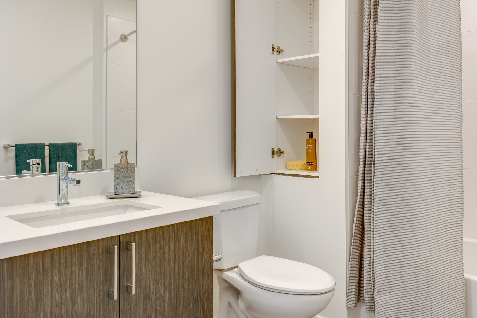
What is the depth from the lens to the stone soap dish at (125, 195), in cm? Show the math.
Edges: (105, 195), (141, 193)
True size across the view ≈ 13.2 cm
Apparent size = √((141 − 105)² + (195 − 193)²) = 36 px
Focal length ≈ 340 px
Distance from the camera = focal length × true size ÷ apparent size = 340 × 13.2 ÷ 36 = 124.7 cm
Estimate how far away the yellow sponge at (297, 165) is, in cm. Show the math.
Edges: (286, 164), (305, 164)
True size across the view ≈ 11.3 cm
Apparent size = 305 − 286 = 19 px
Distance from the camera = focal length × true size ÷ apparent size = 340 × 11.3 ÷ 19 = 202.2 cm
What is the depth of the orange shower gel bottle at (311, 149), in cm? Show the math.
Edges: (310, 131), (311, 171)
True size across the view ≈ 22.6 cm
Apparent size = √((311 − 310)² + (171 − 131)²) = 40 px
Distance from the camera = focal length × true size ÷ apparent size = 340 × 22.6 ÷ 40 = 192.1 cm
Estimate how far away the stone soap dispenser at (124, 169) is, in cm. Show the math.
Edges: (123, 150), (124, 194)
True size across the view ≈ 16.2 cm
Apparent size = √((124 − 123)² + (194 − 150)²) = 44 px
Distance from the camera = focal length × true size ÷ apparent size = 340 × 16.2 ÷ 44 = 125.2 cm
